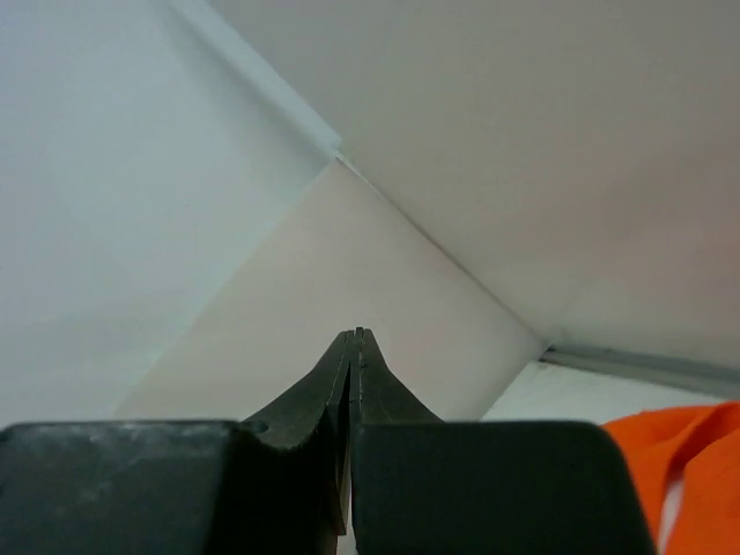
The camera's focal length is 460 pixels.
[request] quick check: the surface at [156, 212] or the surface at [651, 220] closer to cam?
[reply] the surface at [651, 220]
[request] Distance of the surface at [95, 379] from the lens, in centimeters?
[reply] 84.1 centimeters
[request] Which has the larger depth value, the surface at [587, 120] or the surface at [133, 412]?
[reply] the surface at [133, 412]
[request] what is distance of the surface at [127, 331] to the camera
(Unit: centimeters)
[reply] 84.7 centimeters
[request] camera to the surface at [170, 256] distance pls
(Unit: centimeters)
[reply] 85.4 centimeters
